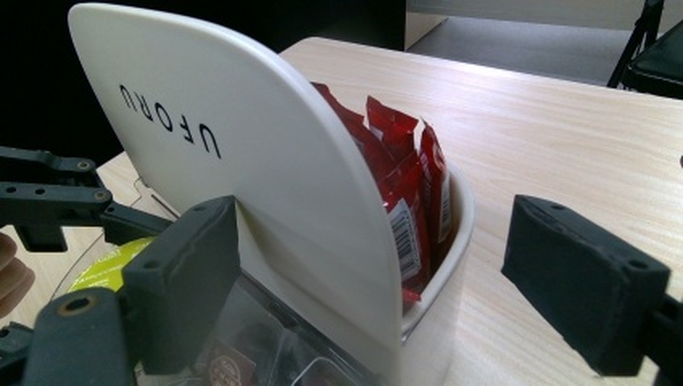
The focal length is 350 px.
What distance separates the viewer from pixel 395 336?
8.3 cm

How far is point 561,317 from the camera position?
0.07 meters

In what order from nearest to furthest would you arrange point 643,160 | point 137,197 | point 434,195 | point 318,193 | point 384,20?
1. point 318,193
2. point 434,195
3. point 643,160
4. point 137,197
5. point 384,20

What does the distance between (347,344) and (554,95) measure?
0.37 metres

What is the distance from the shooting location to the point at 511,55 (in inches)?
60.69

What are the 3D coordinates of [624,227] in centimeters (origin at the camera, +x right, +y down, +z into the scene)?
(20.1, 2.5, 24.7)

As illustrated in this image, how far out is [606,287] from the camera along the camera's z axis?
6.3cm

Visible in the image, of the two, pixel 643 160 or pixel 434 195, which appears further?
pixel 643 160

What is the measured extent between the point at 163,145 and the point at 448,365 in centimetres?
19.4

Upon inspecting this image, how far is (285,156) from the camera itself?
7.1 cm

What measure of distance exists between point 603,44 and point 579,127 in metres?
1.54

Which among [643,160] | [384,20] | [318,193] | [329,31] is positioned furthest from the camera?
[384,20]

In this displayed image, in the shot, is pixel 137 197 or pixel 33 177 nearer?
pixel 33 177

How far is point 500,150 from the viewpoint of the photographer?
324 millimetres

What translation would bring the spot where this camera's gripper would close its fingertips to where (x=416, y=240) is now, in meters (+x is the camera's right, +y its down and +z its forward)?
(0.017, 0.010, 0.006)

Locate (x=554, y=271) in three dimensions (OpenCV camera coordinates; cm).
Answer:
(4.6, 1.7, 7.5)

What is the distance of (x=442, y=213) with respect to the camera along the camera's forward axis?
12.1cm

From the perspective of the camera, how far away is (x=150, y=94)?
0.10 m

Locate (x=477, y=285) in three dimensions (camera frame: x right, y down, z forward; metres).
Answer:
(0.094, 0.064, 0.239)

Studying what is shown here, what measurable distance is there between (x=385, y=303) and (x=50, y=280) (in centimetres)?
37.8

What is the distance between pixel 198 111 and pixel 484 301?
0.702ft

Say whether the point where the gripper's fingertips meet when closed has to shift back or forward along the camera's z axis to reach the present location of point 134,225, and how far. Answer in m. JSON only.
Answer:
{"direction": "forward", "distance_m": 0.053}

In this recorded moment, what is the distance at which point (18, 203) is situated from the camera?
151 mm

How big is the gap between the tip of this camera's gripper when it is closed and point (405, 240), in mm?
15

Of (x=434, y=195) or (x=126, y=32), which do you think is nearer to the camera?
(x=126, y=32)

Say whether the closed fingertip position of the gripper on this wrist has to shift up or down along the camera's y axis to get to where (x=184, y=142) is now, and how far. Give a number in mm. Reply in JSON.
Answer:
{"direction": "up", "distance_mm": 22}

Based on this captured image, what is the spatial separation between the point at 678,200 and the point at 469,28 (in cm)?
186.4
